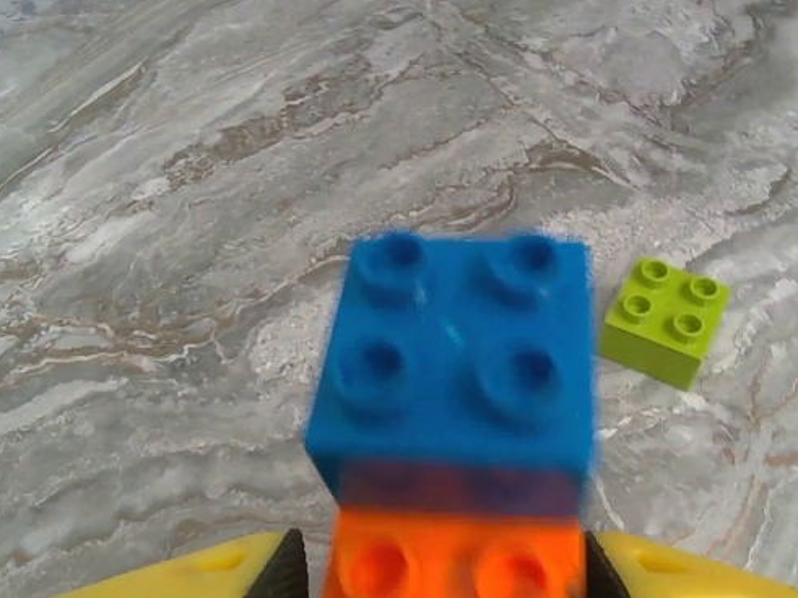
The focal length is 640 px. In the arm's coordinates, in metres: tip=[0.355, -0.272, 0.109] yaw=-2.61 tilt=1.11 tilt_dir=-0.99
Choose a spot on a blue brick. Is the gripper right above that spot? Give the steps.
Blue brick: pixel (452, 351)
Spot straight below the gripper: (439, 567)
Gap right in the image ≈ 0.005 m
Gap up in the image ≈ 0.014 m
Image right, in the arm's axes = (cos(yaw), sin(yaw)) = (cos(-2.61), sin(-2.61)) = (-0.862, -0.507)
Image up, in the arm's axes = (-sin(yaw), cos(yaw)) = (0.507, -0.862)
Move = gap right × image right + gap up × image up = 0.005 × (-0.862, -0.507) + 0.014 × (0.507, -0.862) = (0.003, -0.015) m
Target = tip + move = (0.355, -0.272) + (0.003, -0.015) = (0.358, -0.287) m
Length of the move = √(0.003² + (-0.015)²) = 0.015 m
Lined up (within 0.02 m)? 0.015 < 0.02, so yes
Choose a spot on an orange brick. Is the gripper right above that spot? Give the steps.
Orange brick: pixel (455, 585)
Spot straight below the gripper: (439, 567)
Gap right in the image ≈ 0.003 m
Gap up in the image ≈ -0.008 m
Image right, in the arm's axes = (cos(yaw), sin(yaw)) = (cos(-2.61), sin(-2.61)) = (-0.862, -0.507)
Image up, in the arm's axes = (-sin(yaw), cos(yaw)) = (0.507, -0.862)
Move = gap right × image right + gap up × image up = 0.003 × (-0.862, -0.507) + (-0.008) × (0.507, -0.862) = (-0.007, 0.005) m
Target = tip + move = (0.355, -0.272) + (-0.007, 0.005) = (0.348, -0.267) m
Length of the move = √((-0.007)² + 0.005²) = 0.009 m
Lined up (within 0.02 m)? 0.009 < 0.02, so yes
